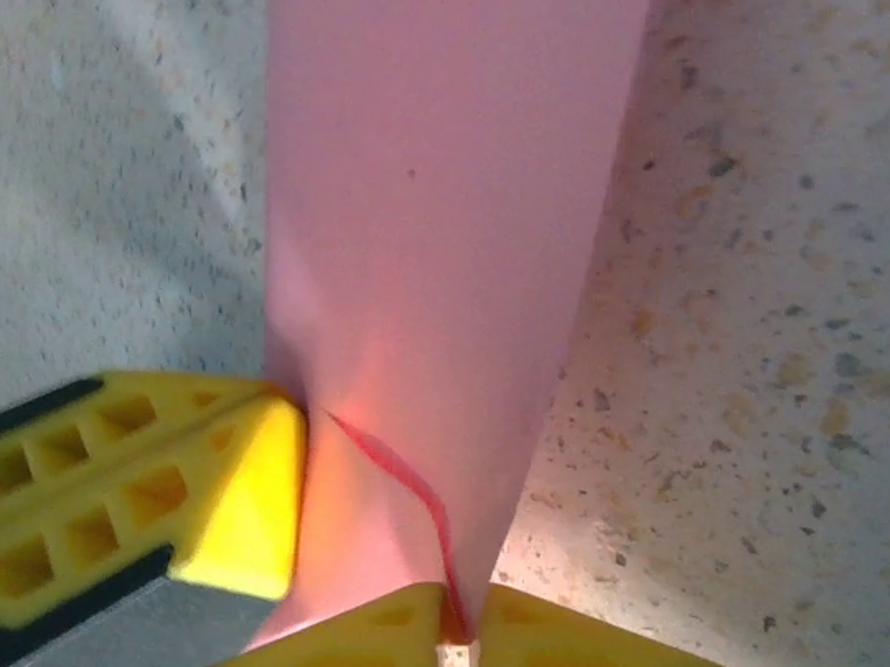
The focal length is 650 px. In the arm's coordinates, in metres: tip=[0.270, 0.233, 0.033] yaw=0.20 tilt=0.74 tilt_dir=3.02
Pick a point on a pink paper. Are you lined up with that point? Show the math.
Pink paper: at (447, 109)
Spot straight below the gripper: (547, 550)
Gap right in the image ≈ -0.016 m
Gap up in the image ≈ 0.072 m
Image right, in the arm's axes = (cos(yaw), sin(yaw)) = (cos(0.20), sin(0.20)) = (0.980, 0.199)
Image up, in the arm's axes = (-sin(yaw), cos(yaw)) = (-0.199, 0.980)
Move = gap right * image right + gap up * image up = -0.016 * (0.980, 0.199) + 0.072 * (-0.199, 0.980) = (-0.030, 0.067) m
New position = tip + move = (0.270, 0.233) + (-0.030, 0.067) = (0.240, 0.300) m
Length of the move = sqrt((-0.030)^2 + 0.067^2) = 0.073 m
Lined up (within 0.02 m)? 0.073 >= 0.02, so no
